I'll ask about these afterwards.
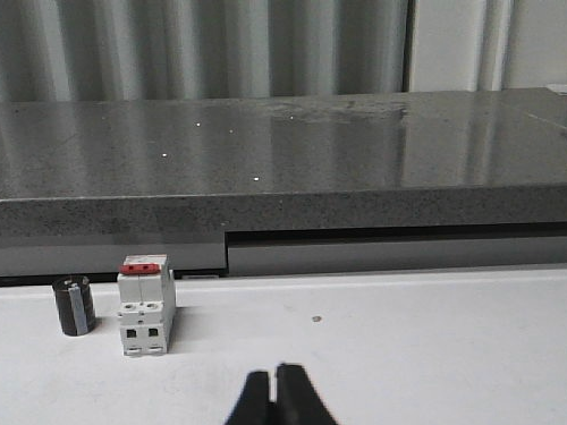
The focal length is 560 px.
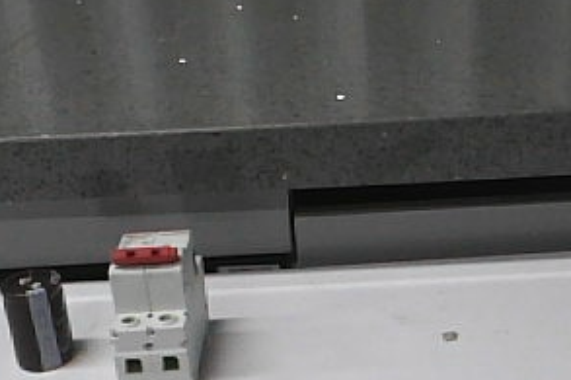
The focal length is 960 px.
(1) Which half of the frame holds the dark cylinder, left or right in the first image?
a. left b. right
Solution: a. left
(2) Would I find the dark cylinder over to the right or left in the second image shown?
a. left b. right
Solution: a. left
